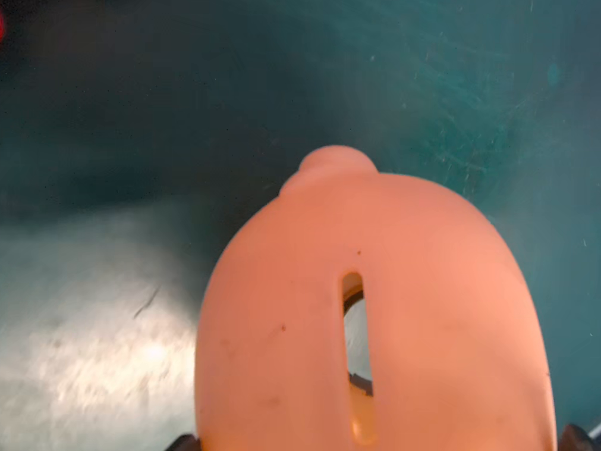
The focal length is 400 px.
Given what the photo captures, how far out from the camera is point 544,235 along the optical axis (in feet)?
0.845

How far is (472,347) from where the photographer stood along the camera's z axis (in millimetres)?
76

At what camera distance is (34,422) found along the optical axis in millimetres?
167

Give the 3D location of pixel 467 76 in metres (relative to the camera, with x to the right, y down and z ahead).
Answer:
(0.088, -0.073, 0.193)

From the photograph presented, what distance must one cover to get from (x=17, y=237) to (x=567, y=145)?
0.290m

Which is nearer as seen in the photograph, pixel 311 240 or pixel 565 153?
pixel 311 240

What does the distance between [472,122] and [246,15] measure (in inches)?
5.06

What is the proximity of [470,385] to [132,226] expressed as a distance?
0.416ft

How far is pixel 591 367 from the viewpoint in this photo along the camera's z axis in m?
0.340

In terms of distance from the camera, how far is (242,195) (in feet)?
0.555

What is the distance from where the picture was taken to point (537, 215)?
0.816 ft

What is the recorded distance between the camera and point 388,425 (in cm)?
7.4

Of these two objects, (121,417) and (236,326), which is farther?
(121,417)

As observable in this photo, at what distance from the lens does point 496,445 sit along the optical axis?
0.071m

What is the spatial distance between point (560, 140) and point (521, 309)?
0.211m

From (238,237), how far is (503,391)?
0.065m

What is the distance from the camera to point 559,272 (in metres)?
0.277

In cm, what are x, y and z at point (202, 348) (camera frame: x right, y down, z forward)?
(-2.0, 2.5, 9.4)

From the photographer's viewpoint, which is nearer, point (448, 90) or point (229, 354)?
point (229, 354)

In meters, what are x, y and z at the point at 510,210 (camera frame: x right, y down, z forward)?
(0.135, -0.008, 0.236)

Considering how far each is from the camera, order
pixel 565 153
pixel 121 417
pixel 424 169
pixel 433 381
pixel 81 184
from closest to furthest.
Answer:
1. pixel 433 381
2. pixel 81 184
3. pixel 121 417
4. pixel 424 169
5. pixel 565 153

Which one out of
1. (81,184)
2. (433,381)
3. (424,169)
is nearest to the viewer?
(433,381)
